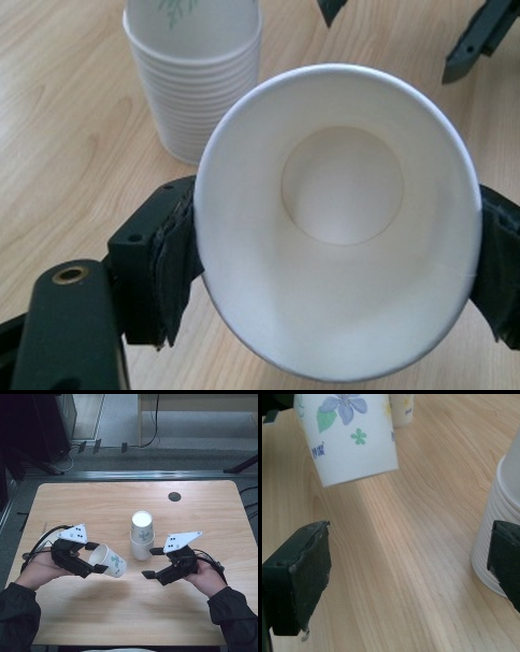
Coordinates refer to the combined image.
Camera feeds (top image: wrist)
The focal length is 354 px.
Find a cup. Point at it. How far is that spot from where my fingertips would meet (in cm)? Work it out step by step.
Where the fingertips would meet: at (315, 201), depth ≈ 11.2 cm
Cup: at (338, 178), depth ≈ 12.6 cm
Forward = object depth - fingertip depth = 12.6 - 11.2 = 1.4 cm
Right of the fingertips ≈ 0.9 cm
Down from the fingertips ≈ -0.8 cm
Distance = sqrt(forward^2 + right^2 + down^2) = sqrt(1.4^2 + 0.9^2 + (-0.8)^2) = 1.8 cm
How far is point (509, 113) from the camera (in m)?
0.318
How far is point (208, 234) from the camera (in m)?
0.090
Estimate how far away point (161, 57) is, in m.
0.173
